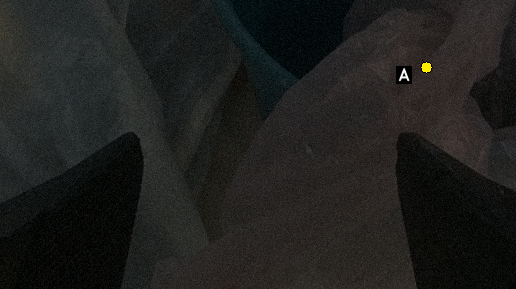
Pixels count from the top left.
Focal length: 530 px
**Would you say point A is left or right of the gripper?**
right

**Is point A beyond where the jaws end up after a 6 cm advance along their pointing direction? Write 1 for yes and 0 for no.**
0

